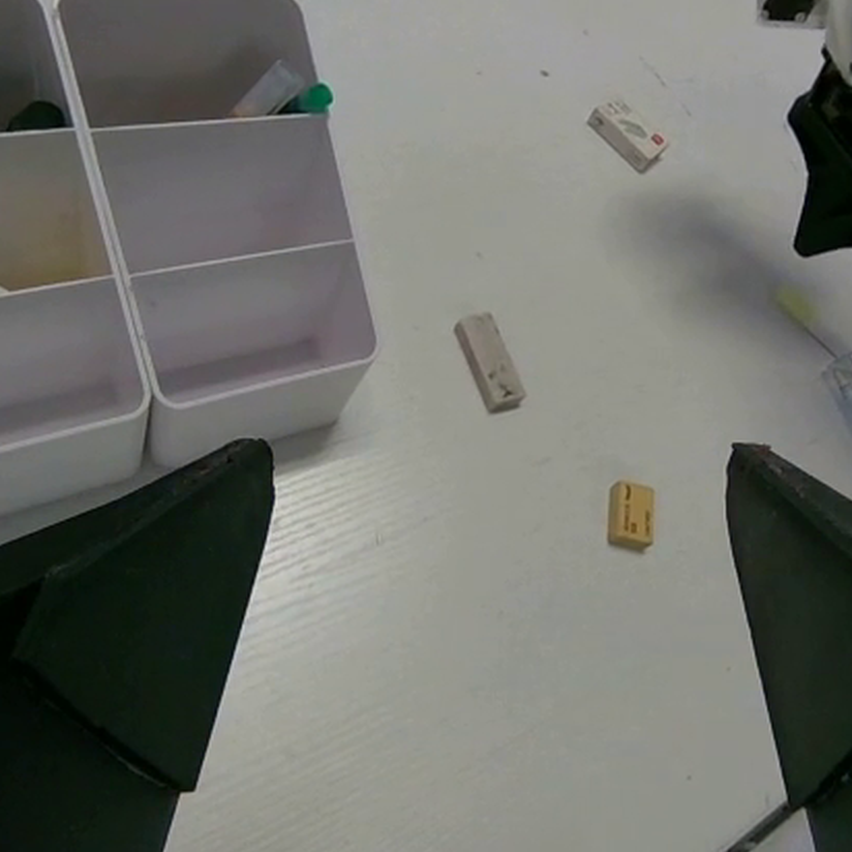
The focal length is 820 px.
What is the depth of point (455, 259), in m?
0.486
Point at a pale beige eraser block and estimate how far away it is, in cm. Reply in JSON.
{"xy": [489, 362], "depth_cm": 44.8}
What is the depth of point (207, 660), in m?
0.120
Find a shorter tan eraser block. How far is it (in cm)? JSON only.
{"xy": [629, 513], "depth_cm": 44.1}
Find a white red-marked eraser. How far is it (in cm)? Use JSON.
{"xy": [627, 135], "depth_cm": 58.4}
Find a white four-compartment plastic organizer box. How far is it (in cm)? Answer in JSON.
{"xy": [106, 236], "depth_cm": 29.4}
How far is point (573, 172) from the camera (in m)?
0.563
